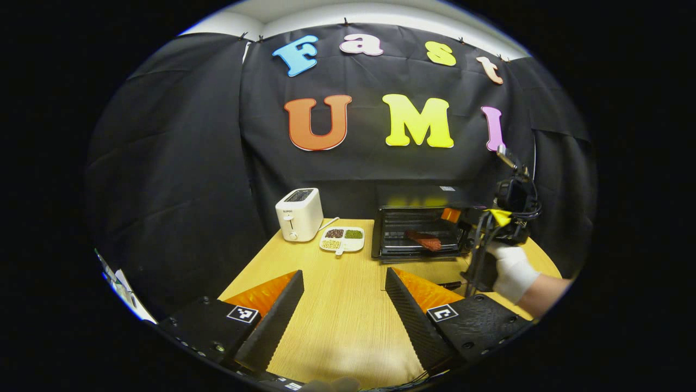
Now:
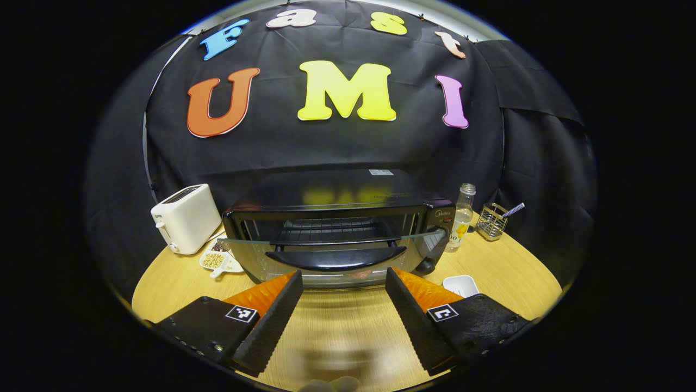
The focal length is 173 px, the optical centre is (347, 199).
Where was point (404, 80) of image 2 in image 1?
[459, 112]
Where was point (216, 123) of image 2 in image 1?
[320, 140]
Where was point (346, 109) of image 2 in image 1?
[419, 138]
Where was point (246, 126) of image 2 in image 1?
[344, 145]
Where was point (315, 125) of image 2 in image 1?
[397, 149]
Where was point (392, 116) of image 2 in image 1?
[451, 144]
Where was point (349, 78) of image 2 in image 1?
[420, 112]
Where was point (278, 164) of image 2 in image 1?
[371, 177]
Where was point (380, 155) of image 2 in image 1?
[442, 174]
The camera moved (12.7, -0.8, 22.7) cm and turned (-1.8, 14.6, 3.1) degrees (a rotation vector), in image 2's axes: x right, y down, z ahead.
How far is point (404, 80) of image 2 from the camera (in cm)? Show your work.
In image 1: (459, 112)
Lens distortion: too large to triangulate
Depth ~ 47.1 cm
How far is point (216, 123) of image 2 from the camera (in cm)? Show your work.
In image 1: (320, 140)
Lens distortion: too large to triangulate
Depth ~ 39.7 cm
